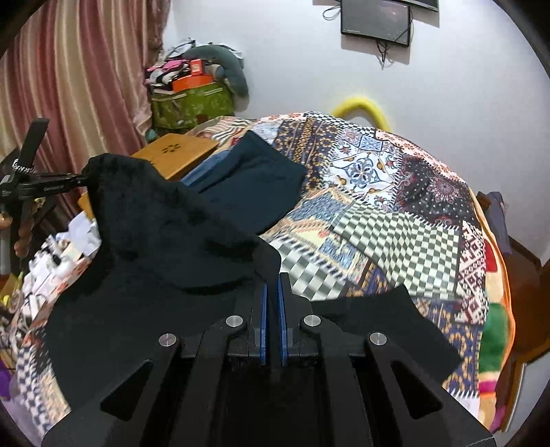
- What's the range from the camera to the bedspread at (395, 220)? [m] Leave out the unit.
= 0.368
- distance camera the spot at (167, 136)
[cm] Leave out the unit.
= 80.4
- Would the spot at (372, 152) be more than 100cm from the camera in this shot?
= No.
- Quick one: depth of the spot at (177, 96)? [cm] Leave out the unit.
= 116.2
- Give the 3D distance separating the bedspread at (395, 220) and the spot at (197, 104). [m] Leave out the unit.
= 1.391
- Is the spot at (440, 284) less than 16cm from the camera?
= No.
